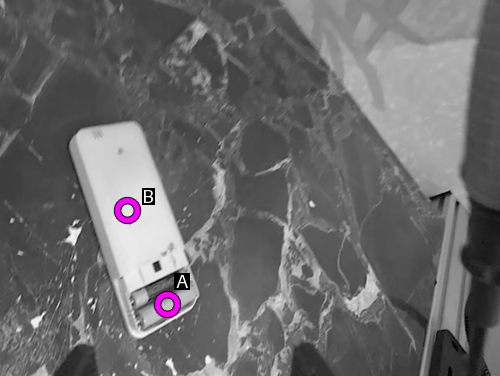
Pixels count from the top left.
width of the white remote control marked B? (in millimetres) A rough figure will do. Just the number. 54
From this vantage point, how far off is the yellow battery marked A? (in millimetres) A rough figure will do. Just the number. 270
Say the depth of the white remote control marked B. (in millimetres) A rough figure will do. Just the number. 274
